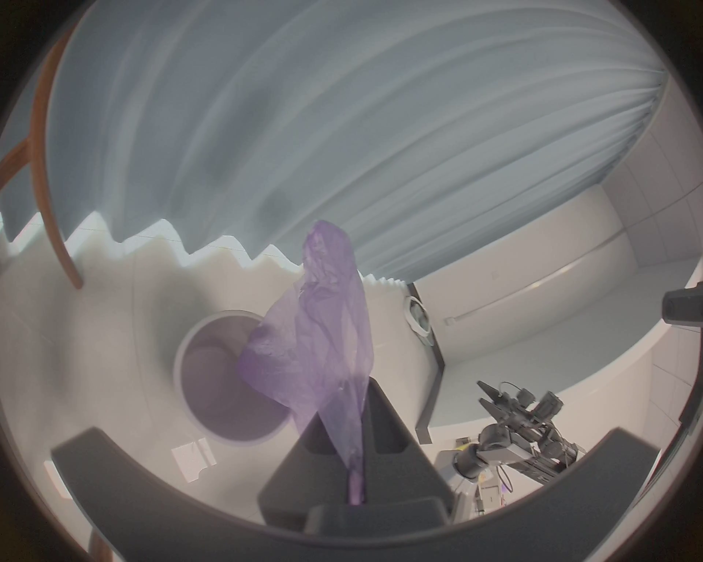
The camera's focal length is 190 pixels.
If you stretched a string from the spot at [414, 352] straight to the spot at [520, 284], how long would it be in cm? Round it. Digits only.
Answer: 130
Between the spot at [520, 284] and the spot at [263, 149], which is nearer the lens?
Answer: spot at [263, 149]
Estimate the distance between the camera and the spot at [445, 359]. Measure in cm. Round it. Digits only.
Answer: 186
